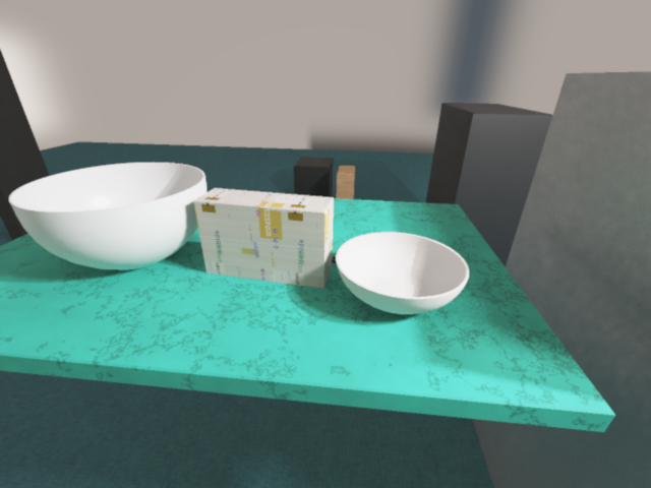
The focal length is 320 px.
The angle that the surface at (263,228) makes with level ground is 90°.
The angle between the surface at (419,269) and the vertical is 52°.
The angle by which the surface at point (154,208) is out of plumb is 1°.
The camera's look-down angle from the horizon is 27°.
